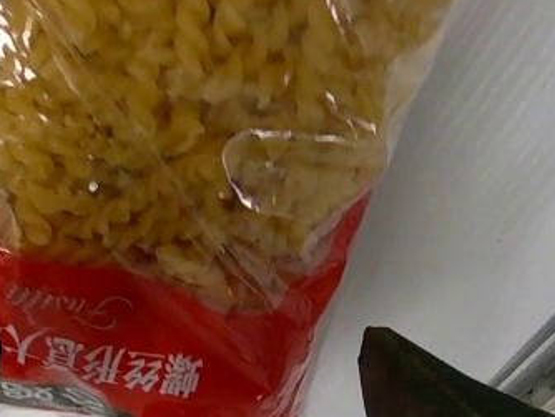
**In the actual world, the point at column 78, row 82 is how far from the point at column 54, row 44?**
0.9 centimetres

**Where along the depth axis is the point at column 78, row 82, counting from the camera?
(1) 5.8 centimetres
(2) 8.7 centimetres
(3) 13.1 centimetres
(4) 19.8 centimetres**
(3) 13.1 centimetres

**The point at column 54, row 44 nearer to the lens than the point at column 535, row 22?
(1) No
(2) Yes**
(2) Yes

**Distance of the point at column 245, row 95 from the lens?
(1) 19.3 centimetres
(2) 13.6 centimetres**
(2) 13.6 centimetres

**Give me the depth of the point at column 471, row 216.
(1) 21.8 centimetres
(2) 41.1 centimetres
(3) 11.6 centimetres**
(1) 21.8 centimetres

